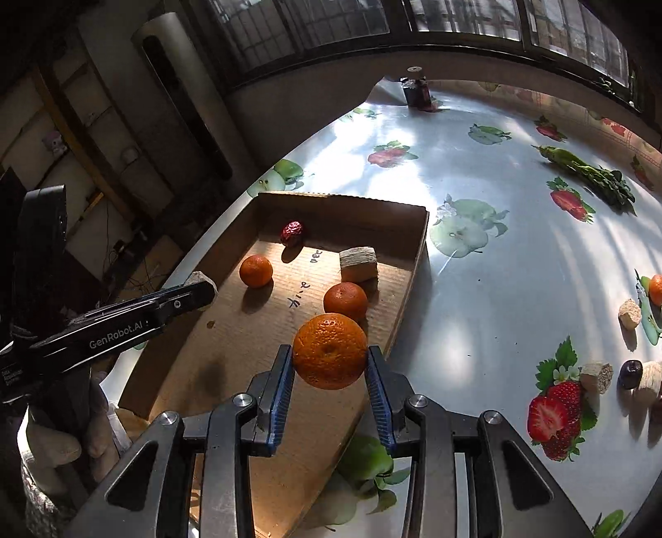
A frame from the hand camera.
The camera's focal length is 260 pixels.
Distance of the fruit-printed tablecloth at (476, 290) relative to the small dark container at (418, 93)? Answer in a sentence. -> The vector from the small dark container at (418, 93) to the fruit-printed tablecloth at (476, 290) has a length of 46.8 cm.
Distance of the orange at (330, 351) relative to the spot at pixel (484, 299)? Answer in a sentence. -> The vector from the spot at pixel (484, 299) to the orange at (330, 351) has a length of 14.4 cm.
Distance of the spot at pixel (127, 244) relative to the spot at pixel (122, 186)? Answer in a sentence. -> The vector from the spot at pixel (122, 186) to the spot at pixel (127, 244) has a length of 42.6 cm.
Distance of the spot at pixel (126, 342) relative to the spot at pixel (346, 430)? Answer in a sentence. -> The vector from the spot at pixel (346, 430) to the spot at pixel (126, 342) has a length of 14.4 cm.
